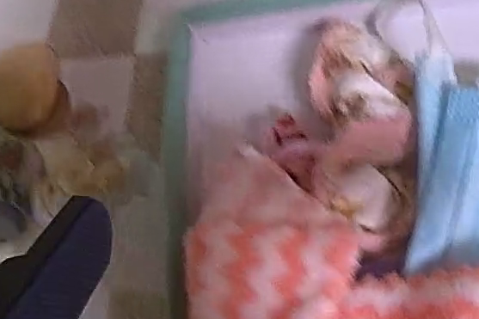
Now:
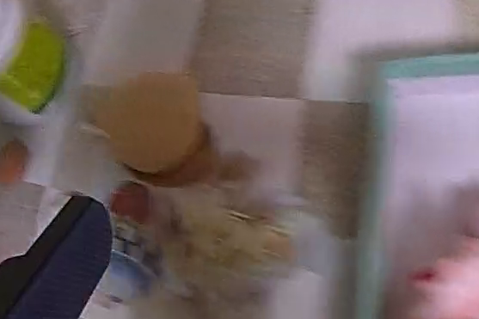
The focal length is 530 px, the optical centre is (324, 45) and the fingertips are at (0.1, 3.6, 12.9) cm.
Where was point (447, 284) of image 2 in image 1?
[222, 186]
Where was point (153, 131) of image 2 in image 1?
[23, 96]
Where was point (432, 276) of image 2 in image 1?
[213, 182]
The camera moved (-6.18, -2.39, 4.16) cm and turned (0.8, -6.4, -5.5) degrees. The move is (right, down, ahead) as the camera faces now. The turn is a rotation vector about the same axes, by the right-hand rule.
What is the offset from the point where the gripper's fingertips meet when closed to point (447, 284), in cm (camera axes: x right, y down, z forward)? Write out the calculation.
In image 1: (222, 186)
Lens distortion: too large to triangulate
Depth by eye ≈ 15.7 cm
Right of the camera ≈ 4.0 cm
Down from the camera ≈ 7.8 cm
From the fingertips = (right, down, depth) − fingertips = (4.0, 7.8, 15.7) − (0.1, 3.6, 12.9) = (3.9, 4.2, 2.8) cm
Between the fingers? no
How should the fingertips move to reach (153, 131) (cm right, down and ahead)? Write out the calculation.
In image 1: (23, 96)
Lens distortion: too large to triangulate
Depth by eye ≈ 23.7 cm
Right of the camera ≈ -8.0 cm
Down from the camera ≈ 4.1 cm
From the fingertips = (right, down, depth) − fingertips = (-8.0, 4.1, 23.7) − (0.1, 3.6, 12.9) = (-8.1, 0.5, 10.8) cm
Between the fingers? no
